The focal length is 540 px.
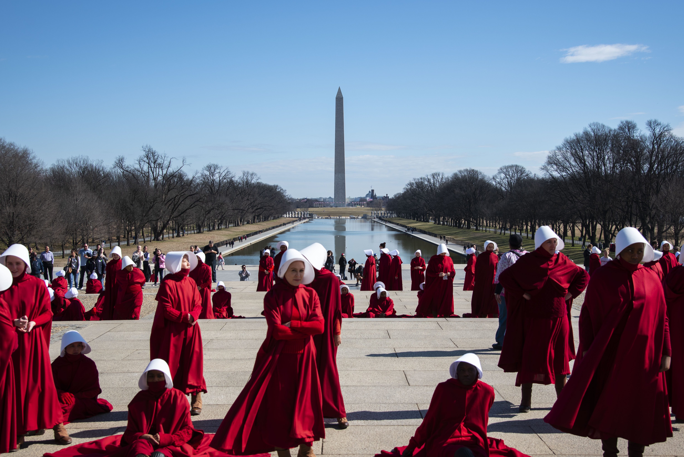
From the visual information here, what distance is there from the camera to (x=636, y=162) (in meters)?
40.9

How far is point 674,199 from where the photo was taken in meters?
34.2

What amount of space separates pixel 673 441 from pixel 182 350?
459 cm

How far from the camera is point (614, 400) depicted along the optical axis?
3.99 metres

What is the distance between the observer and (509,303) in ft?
18.9

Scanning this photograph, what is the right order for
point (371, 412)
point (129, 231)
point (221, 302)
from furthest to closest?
1. point (129, 231)
2. point (221, 302)
3. point (371, 412)

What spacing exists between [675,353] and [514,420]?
1581mm

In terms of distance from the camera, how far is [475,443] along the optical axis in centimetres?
404

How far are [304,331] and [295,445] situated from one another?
2.64 ft

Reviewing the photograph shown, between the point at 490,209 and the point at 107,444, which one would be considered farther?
the point at 490,209

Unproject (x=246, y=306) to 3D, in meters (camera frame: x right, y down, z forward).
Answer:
(-2.64, 2.18, 15.03)

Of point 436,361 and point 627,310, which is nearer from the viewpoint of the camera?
point 627,310

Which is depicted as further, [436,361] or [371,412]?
[436,361]

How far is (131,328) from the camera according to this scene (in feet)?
33.5

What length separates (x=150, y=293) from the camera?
59.6 feet

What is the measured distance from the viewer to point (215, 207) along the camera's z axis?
7518cm

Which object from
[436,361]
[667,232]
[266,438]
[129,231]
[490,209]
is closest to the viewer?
[266,438]

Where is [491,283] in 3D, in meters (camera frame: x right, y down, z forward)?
(3.16, 1.16, 11.52)

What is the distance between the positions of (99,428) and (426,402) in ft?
10.9

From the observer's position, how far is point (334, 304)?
5130 mm

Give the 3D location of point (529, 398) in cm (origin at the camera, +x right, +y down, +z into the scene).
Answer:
(192, 174, 557)

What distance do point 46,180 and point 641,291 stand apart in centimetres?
5280

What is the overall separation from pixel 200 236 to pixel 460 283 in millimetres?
50492
